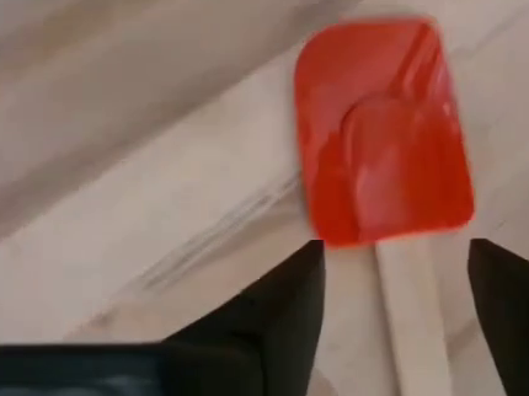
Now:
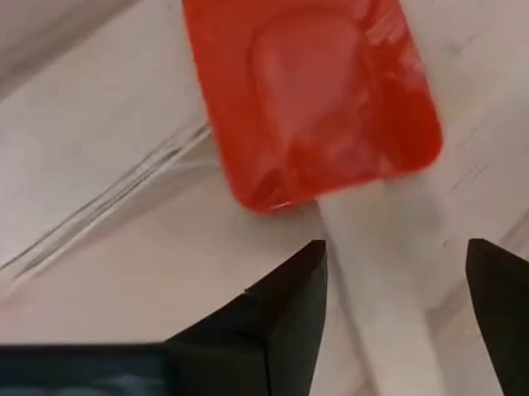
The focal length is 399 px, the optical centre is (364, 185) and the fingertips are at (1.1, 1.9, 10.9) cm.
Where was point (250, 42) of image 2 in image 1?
[343, 116]
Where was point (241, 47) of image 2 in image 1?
[336, 118]
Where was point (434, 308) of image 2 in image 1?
[454, 334]
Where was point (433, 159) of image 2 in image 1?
[466, 217]
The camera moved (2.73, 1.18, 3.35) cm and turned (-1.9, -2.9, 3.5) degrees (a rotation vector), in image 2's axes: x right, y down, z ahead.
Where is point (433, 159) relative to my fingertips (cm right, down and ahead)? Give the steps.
Same point in image 1: (466, 217)
Lens distortion: small
Without the rotation = (466, 217) rotated by (1.9, 2.9, -3.5) degrees = (489, 197)
Disparity in x = 489 - 433 = 56 px
Pixels from centre = 489 - 364 = 125 px
Depth = (focal length * move right - pixels from centre * move ahead) / disparity = (399 * 2.73 - 125 * 3.35) / 56 = (1089.27 - 418.75) / 56 = 670.52 / 56 = 12.0 cm
Right of the camera = (x - centre x) * depth / focal length = (433 - 364) * 12.0 / 399 = 2.1 cm
Down from the camera = (y - centre y) * depth / focal length = (159 - 185) * 12.0 / 399 = -0.8 cm
Offset = (right, down, depth) - fingertips = (2.1, -0.8, 12.0) - (1.1, 1.9, 10.9) = (1.0, -2.7, 1.1) cm
Between the fingers? no
